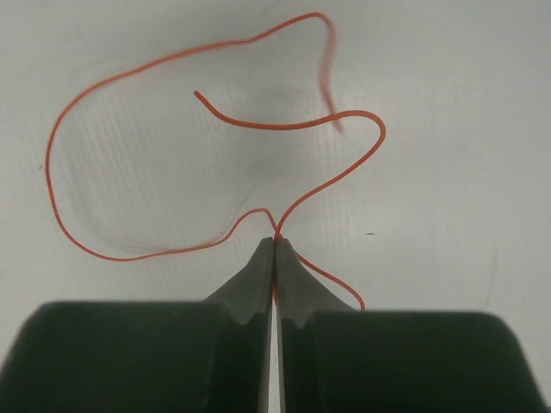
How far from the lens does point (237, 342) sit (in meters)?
0.04

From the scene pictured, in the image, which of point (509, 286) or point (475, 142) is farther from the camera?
point (509, 286)

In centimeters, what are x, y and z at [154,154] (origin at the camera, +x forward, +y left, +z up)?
(20.6, 7.5, 3.5)

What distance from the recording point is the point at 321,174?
21.2cm

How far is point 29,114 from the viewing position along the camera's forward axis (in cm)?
19.8

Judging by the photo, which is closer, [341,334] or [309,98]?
[341,334]

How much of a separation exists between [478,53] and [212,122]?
159 mm

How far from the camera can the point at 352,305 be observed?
0.24m

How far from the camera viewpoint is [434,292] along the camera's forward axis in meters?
0.24

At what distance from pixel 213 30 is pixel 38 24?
0.10 meters

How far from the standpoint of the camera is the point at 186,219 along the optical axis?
0.722ft

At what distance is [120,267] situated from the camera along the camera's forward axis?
230mm

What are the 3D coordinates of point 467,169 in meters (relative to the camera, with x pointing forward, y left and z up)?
(0.213, -0.122, 0.027)

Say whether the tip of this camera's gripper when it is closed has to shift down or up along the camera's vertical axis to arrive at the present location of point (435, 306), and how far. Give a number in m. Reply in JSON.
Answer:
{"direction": "down", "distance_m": 0.053}

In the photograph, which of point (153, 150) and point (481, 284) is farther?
point (481, 284)

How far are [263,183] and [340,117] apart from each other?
0.204 ft

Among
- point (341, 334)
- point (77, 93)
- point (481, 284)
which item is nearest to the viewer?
point (341, 334)

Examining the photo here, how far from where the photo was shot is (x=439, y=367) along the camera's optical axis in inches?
1.16

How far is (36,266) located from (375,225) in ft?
0.77

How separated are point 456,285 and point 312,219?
118 mm

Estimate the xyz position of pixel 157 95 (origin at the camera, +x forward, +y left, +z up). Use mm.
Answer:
(195, 70, 67)

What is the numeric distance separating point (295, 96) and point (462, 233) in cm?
14.5

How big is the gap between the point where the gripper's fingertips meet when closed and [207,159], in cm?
8.7

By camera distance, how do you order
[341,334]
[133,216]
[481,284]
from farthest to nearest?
[481,284], [133,216], [341,334]

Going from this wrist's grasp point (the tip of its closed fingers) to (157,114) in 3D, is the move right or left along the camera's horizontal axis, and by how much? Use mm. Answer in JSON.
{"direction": "left", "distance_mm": 70}

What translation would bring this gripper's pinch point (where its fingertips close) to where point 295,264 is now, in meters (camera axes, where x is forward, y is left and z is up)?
(-0.039, -0.008, 0.000)

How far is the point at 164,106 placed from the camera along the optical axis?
19.7 cm
